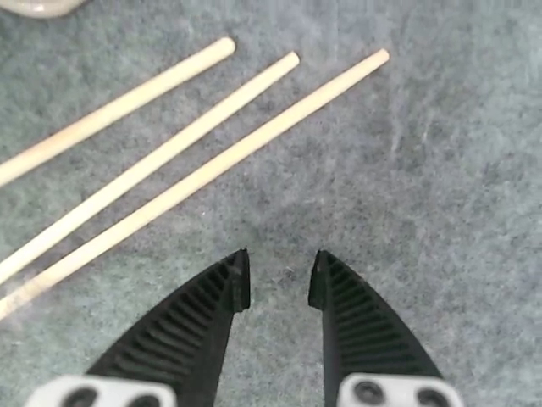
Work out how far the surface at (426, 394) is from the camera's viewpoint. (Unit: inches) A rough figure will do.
3 inches
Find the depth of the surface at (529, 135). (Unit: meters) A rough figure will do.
0.14 meters
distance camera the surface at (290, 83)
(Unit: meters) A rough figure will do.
0.13 meters
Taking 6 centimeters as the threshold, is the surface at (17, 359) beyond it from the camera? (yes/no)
yes
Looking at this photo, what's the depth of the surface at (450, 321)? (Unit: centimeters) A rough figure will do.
15 centimeters
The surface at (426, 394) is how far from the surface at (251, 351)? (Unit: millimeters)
81 millimeters
